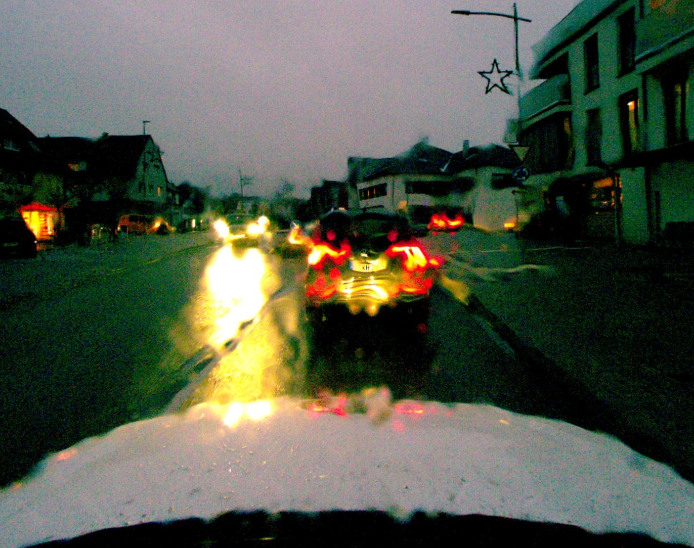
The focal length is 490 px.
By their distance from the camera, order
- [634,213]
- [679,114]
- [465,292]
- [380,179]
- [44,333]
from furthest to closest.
1. [380,179]
2. [634,213]
3. [679,114]
4. [465,292]
5. [44,333]

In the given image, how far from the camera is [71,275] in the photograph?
1170cm

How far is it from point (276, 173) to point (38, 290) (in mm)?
11005

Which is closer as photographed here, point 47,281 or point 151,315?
point 151,315

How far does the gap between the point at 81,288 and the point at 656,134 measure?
1842 cm

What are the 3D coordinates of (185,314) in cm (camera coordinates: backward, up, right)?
(-762, -60, -249)

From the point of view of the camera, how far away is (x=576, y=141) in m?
22.5

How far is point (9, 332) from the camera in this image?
6.41 metres

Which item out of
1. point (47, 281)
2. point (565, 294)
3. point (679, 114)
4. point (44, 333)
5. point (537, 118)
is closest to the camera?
point (44, 333)

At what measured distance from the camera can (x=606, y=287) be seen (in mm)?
8845

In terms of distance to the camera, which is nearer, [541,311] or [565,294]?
[541,311]

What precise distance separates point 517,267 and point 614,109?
11.5 meters

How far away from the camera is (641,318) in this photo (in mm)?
6624

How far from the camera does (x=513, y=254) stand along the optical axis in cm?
1567

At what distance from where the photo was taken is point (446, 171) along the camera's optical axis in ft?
204

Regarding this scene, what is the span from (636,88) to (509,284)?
13.5 meters

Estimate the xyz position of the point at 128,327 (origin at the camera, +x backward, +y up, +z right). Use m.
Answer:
(-6.89, -0.71, -3.04)

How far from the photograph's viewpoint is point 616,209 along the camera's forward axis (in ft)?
55.8

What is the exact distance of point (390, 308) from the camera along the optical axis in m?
6.64

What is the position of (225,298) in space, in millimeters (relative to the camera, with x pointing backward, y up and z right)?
(-9135, -423, -2241)

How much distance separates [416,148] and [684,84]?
5468cm

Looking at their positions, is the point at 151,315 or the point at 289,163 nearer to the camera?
the point at 151,315

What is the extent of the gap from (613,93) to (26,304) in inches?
826
